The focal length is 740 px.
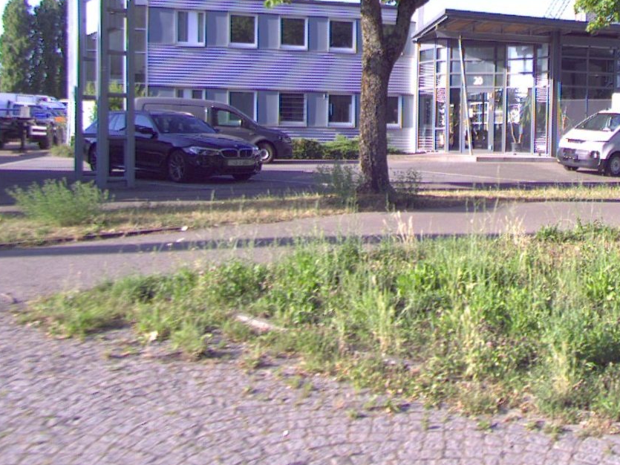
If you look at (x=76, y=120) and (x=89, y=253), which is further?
(x=76, y=120)

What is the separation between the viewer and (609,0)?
59.7 ft

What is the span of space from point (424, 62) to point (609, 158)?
36.5 ft

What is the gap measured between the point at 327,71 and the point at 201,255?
23081mm

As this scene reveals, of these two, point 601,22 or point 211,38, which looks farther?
point 211,38

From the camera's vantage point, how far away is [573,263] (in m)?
7.24

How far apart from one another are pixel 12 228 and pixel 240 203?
3.04 meters

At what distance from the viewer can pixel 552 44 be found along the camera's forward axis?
80.3 feet

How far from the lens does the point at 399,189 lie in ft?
38.3

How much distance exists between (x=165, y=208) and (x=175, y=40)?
62.6ft

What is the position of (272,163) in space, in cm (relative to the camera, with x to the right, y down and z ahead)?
(-100, -185, 2087)

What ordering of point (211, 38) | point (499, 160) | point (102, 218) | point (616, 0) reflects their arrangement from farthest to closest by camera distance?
1. point (211, 38)
2. point (499, 160)
3. point (616, 0)
4. point (102, 218)

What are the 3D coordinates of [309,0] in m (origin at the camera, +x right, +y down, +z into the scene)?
(-0.02, -8.61, 28.25)

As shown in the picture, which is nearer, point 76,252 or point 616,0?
point 76,252

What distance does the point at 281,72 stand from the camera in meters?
28.5

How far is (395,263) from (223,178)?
9499mm

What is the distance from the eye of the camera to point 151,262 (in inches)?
286

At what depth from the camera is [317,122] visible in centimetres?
2892

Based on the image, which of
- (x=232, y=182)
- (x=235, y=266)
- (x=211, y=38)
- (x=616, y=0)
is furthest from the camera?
(x=211, y=38)

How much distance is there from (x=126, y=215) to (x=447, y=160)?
49.2ft

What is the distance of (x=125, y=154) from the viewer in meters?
14.2

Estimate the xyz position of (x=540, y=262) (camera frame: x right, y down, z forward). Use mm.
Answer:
(2230, 294, 6955)

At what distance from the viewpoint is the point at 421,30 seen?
2707 centimetres
